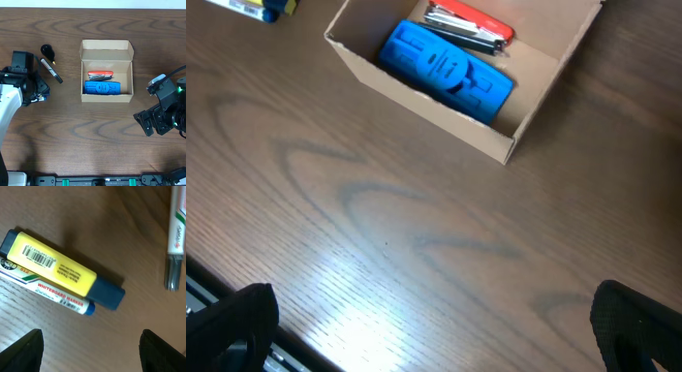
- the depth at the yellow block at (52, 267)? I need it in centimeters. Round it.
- 14 centimetres from the camera.
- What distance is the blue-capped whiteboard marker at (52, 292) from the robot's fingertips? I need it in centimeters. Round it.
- About 7 centimetres.
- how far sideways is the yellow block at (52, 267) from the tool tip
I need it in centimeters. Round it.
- Roughly 3 centimetres left.
